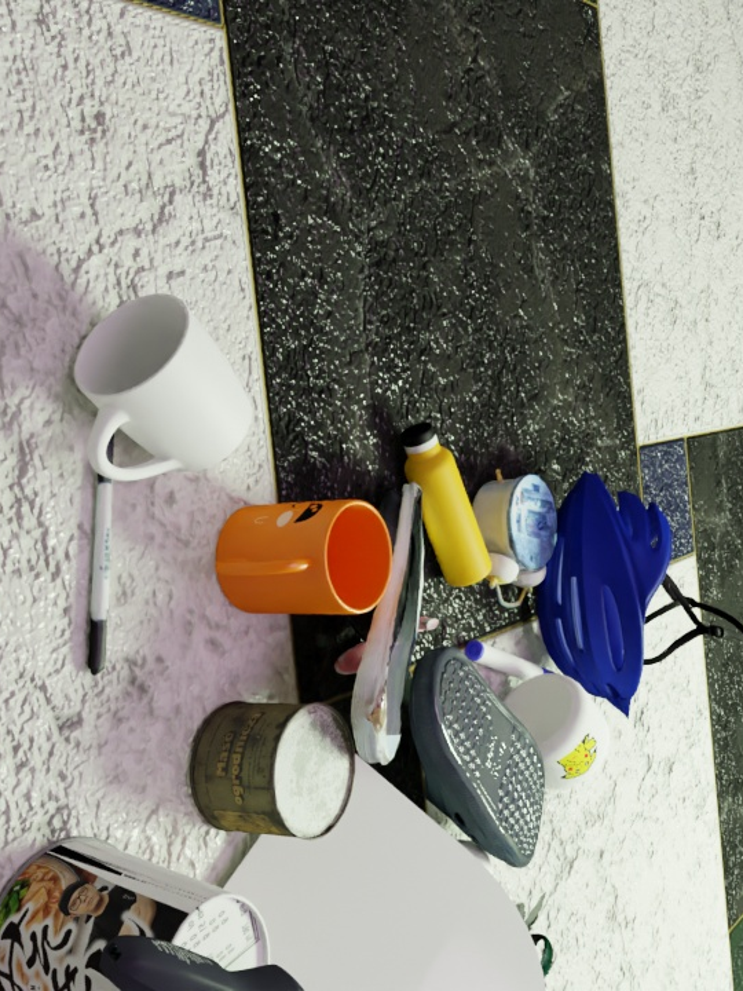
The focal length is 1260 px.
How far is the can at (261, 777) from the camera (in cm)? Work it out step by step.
Opposite edges: (188, 771), (353, 771)
Physical size across the view ≈ 11.2 cm
Apparent size = 353 - 188 = 165 px
Distance = focal length · physical size / apparent size = 1260 · 11.2 / 165 = 85.5 cm
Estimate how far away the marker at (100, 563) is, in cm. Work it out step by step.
Opposite edges: (103, 476), (94, 675)
Physical size across the view ≈ 12.3 cm
Apparent size = √((103 - 94)² + (675 - 476)²) = 199 px
Distance = focal length · physical size / apparent size = 1260 · 12.3 / 199 = 77.9 cm
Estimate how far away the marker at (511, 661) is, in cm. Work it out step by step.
Opposite edges: (465, 644), (541, 675)
Physical size across the view ≈ 7.8 cm
Apparent size = √((541 - 465)² + (675 - 644)²) = 82 px
Distance = focal length · physical size / apparent size = 1260 · 7.8 / 82 = 119.9 cm
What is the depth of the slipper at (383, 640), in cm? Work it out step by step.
Opposite edges: (412, 483), (369, 763)
Physical size across the view ≈ 21.5 cm
Apparent size = √((412 - 369)² + (763 - 483)²) = 283 px
Distance = focal length · physical size / apparent size = 1260 · 21.5 / 283 = 95.7 cm
